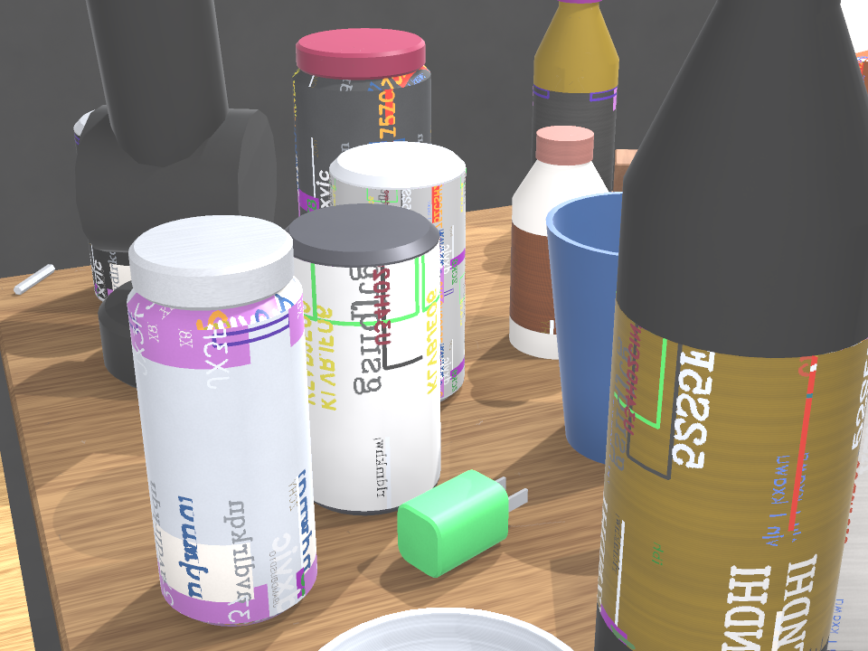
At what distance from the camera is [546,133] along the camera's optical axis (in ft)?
2.111

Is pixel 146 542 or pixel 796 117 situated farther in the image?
pixel 146 542

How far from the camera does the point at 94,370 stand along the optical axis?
660 millimetres

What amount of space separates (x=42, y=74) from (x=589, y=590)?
66.6 cm

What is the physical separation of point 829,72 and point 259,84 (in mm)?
760

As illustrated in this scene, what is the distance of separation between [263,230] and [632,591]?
0.176 meters

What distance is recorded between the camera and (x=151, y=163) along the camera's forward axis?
23.45 inches

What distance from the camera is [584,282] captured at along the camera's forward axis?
1.731 ft

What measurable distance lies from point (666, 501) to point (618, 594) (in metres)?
0.046

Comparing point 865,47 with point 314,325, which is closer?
point 314,325

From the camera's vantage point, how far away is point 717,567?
1.180ft

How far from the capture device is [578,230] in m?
0.580

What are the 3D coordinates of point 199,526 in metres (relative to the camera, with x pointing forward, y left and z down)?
(0.439, 0.084, 0.072)

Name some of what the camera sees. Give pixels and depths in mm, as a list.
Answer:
- jar [224,416]: 420 mm
- plug [455,522]: 483 mm

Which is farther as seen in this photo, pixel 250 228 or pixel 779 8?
pixel 250 228

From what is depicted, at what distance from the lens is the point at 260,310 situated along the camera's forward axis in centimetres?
41.3

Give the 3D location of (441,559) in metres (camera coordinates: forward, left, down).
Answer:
(0.482, -0.003, 0.092)

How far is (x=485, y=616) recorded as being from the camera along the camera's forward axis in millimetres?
424
